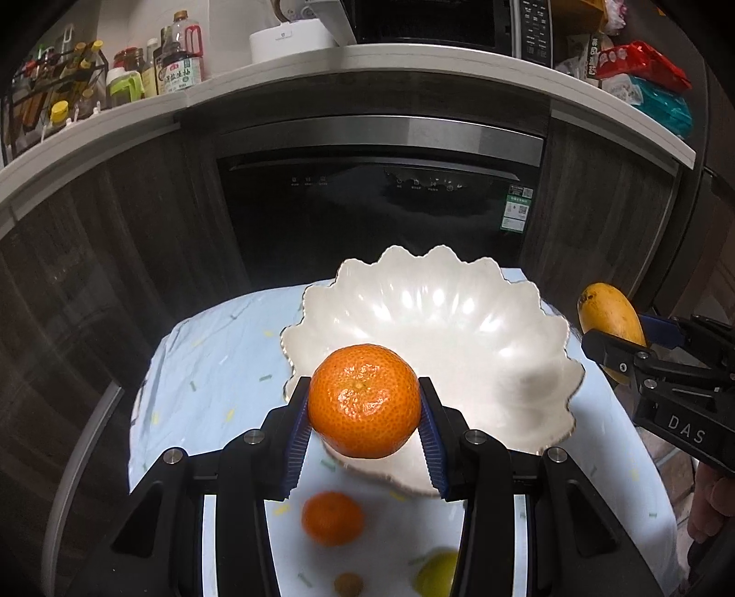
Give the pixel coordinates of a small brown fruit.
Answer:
(348, 584)

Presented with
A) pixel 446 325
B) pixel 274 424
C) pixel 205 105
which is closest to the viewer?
pixel 274 424

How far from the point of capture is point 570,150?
0.30m

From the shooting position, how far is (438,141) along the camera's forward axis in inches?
14.21

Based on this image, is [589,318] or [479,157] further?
[479,157]

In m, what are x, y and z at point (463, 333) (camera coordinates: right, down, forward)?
(0.118, 0.024, 0.321)

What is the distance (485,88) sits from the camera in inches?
11.11

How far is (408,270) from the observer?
0.34 meters

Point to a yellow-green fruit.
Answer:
(436, 574)

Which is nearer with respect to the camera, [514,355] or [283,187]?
[514,355]

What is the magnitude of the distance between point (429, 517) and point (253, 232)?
58.2cm

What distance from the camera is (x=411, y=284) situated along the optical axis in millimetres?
341

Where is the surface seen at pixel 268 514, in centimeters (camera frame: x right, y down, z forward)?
(-8.1, 17.1, 18.5)

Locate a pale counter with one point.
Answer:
[414,64]

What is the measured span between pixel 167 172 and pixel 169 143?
6.0cm

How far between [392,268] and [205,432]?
0.28 meters

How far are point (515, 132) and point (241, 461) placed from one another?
1.557 feet

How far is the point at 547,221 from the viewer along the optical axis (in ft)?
1.30

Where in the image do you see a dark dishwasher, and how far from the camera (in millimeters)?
(377, 197), 453 millimeters

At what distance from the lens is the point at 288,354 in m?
0.24

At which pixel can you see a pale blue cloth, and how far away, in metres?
(216, 368), 0.294 metres

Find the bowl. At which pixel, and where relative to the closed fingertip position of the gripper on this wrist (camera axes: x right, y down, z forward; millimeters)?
(459, 321), offset (116, -24, 199)

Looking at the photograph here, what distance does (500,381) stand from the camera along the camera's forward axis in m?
0.27
